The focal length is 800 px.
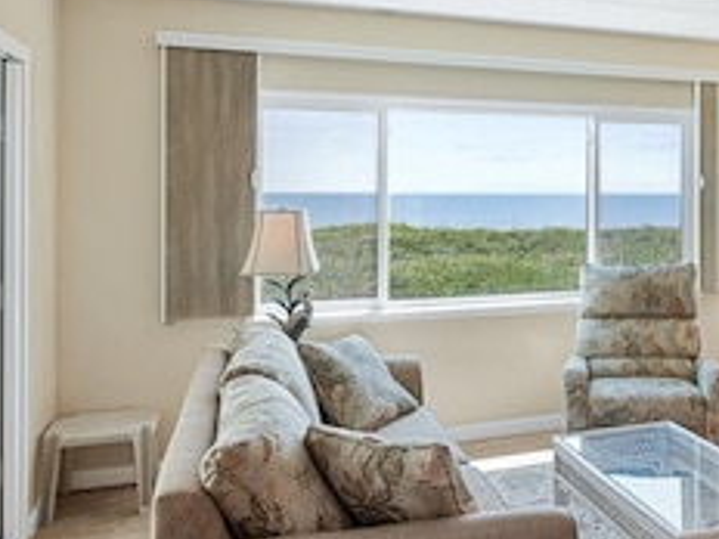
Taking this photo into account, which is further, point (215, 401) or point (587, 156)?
point (587, 156)

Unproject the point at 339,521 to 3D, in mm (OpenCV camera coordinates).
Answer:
(-21, 601, 2038)

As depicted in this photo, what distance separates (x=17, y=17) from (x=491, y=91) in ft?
7.72

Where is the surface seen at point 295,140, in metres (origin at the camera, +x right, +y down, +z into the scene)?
(-0.29, -0.72, 4.72)

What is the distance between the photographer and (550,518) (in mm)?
1955

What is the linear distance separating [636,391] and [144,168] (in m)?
2.75

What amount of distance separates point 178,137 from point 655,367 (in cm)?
280

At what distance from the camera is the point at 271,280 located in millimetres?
4756

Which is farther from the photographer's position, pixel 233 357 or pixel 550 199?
pixel 550 199

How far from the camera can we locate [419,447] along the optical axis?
201 cm

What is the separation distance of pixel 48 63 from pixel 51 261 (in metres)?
0.92

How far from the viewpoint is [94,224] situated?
4.51m

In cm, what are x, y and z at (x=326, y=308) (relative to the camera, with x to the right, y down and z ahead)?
(-12, 21, 478)

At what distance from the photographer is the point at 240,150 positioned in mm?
4524

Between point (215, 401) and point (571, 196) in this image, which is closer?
point (215, 401)

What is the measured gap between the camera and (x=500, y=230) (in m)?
4.94

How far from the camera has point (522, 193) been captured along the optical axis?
16.2 ft

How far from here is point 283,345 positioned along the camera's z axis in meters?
3.42

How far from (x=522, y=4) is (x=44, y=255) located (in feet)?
8.46

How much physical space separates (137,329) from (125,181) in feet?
2.48

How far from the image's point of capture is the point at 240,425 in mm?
2183
